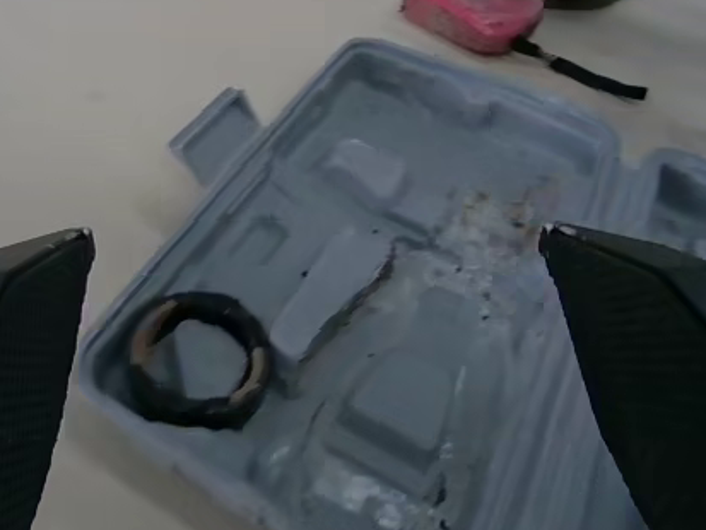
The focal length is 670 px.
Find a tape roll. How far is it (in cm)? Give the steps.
Location: (200, 356)
Edge pixels: (129, 359), (272, 359)
Apparent span = 272 - 129 = 143 px
Actual span ≈ 4.0 cm
Distance from the camera = focal length × actual span / apparent span = 670 × 4.0 / 143 = 18.7 cm
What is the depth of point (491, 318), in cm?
20.5
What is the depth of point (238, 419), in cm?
17.7
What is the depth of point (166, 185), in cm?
24.4
